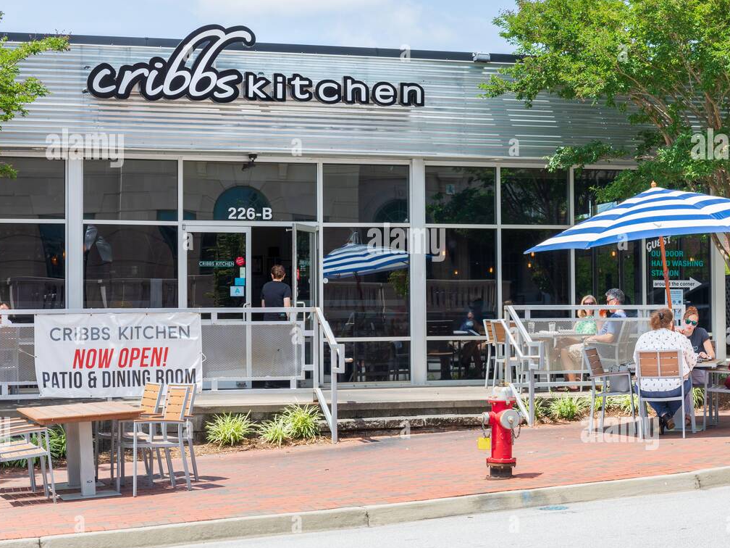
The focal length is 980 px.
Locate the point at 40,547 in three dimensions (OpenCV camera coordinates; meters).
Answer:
(-2.52, 2.12, 7.74)

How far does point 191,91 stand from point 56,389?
5897mm

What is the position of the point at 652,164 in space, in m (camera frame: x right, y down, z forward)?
(4.56, -1.74, 15.47)

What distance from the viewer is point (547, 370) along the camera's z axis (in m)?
13.9

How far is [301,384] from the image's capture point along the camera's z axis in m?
14.3

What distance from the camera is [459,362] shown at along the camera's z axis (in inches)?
684

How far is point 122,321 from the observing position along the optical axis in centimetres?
1292

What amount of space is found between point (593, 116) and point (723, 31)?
11.9 feet

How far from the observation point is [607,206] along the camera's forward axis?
54.3 feet

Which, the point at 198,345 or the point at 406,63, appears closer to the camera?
the point at 198,345

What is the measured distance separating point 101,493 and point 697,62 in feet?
33.7

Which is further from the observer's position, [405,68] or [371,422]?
[405,68]

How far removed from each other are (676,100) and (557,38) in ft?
7.23

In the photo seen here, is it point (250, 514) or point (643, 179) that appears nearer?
point (250, 514)

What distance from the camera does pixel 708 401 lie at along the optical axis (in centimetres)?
1346

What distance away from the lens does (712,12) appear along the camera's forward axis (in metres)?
14.7

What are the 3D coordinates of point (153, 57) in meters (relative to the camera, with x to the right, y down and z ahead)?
(-3.48, -3.57, 16.42)

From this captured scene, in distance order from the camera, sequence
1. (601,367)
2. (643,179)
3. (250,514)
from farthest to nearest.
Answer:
(643,179), (601,367), (250,514)

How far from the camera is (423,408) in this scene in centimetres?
1393

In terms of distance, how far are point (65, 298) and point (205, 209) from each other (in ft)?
8.87

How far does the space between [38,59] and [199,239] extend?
3880 mm

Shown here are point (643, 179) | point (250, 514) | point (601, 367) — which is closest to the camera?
point (250, 514)

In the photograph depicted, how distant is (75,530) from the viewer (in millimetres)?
8125
